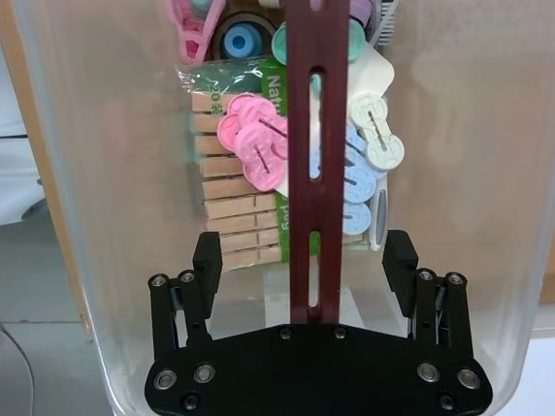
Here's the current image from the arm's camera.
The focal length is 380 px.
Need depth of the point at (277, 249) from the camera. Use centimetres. 28.3
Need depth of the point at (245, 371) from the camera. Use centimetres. 11.1
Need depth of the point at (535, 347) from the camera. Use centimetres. 32.6
